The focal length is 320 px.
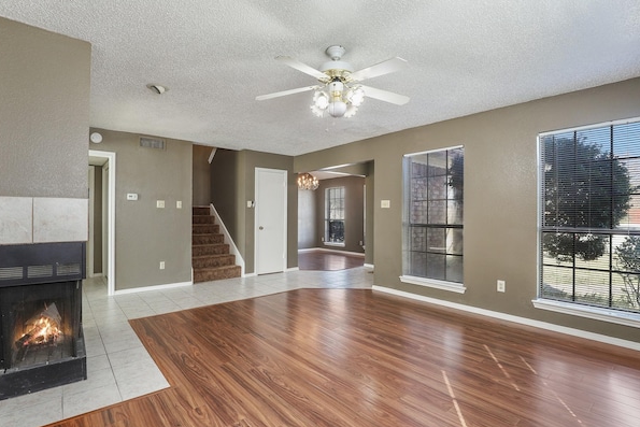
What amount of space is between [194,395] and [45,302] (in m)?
1.23

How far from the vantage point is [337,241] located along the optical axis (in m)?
10.6

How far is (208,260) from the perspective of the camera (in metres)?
6.20

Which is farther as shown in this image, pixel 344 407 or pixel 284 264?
pixel 284 264

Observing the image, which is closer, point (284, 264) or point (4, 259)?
point (4, 259)

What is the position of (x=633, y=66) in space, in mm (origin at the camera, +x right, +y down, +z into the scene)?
(2622, -1234, 2684)

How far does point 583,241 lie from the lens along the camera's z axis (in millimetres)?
3265

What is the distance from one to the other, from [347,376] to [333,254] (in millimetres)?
7424

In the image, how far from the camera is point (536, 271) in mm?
3504

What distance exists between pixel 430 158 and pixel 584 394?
10.3 ft

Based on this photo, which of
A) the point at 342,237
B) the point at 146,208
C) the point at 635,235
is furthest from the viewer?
the point at 342,237

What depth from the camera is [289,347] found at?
2.97m

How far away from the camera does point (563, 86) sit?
3119mm

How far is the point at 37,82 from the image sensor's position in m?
2.18

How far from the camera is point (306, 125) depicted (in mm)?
4476

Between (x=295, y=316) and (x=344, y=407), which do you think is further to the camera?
(x=295, y=316)

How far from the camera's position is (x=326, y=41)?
7.47 ft

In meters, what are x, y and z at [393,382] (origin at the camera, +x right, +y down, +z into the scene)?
(0.54, 1.24, 2.37)

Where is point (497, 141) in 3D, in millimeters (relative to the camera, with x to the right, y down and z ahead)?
(2104, -854, 3797)

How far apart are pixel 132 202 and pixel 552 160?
5.62 metres

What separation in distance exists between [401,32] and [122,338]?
3.66 m

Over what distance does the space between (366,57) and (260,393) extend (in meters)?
2.60

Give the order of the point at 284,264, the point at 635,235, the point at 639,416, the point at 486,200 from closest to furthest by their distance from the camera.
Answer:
the point at 639,416 → the point at 635,235 → the point at 486,200 → the point at 284,264
